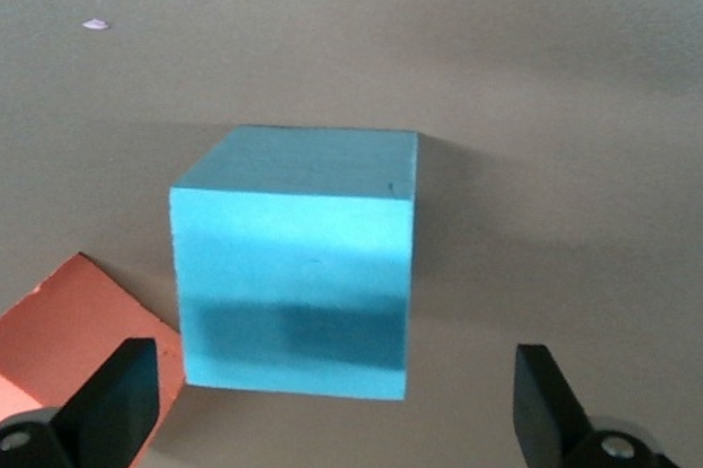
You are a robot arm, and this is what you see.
Q: How far is the light blue block displaced sideways from the gripper fingers, in inches? Reply in plain English.
A: The sideways correction needed to align the end effector with the light blue block is 0.4 in to the left.
Q: In the end effector frame, what up/down move lines me up with the light blue block, in inches? Reply in plain English.
A: Seen from the wrist camera, the light blue block sits off the gripper axis vertically, at 1.8 in up.
Q: Please tell me the depth of the light blue block as seen from the camera. Measure in inches. Reply in plain English.
A: Judging by eye, the light blue block is 6.0 in from the camera.
